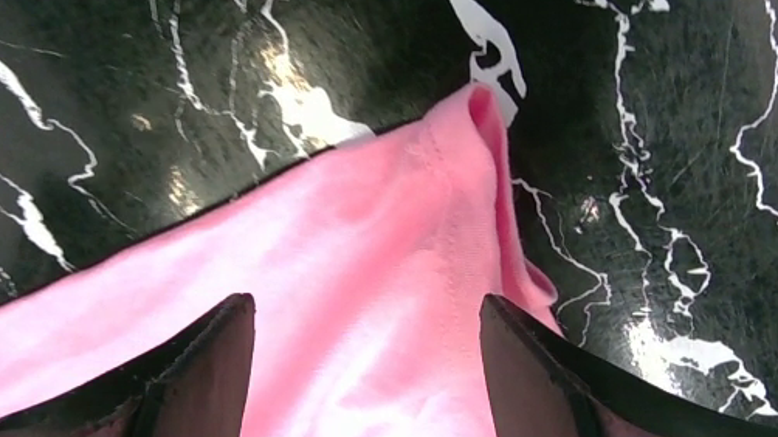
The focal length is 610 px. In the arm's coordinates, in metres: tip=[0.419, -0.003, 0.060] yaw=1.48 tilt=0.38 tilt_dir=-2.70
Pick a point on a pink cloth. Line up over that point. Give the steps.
Pink cloth: pixel (371, 251)
Spot straight below the gripper: (395, 219)
Offset right in the picture: about -0.008 m
Offset up in the picture: about -0.013 m
Picture right, in the arm's axes = (cos(yaw), sin(yaw)) = (cos(1.48), sin(1.48)) = (0.091, 0.996)
Picture up, in the arm's axes = (-sin(yaw), cos(yaw)) = (-0.996, 0.091)
Move = offset right * picture right + offset up * picture up = -0.008 * (0.091, 0.996) + (-0.013) * (-0.996, 0.091) = (0.012, -0.009) m
Target = tip + move = (0.419, -0.003) + (0.012, -0.009) = (0.431, -0.012) m
Distance to move = sqrt(0.012^2 + (-0.009)^2) = 0.015 m
Lined up before the move (within 0.02 m)? 0.015 < 0.02, so yes
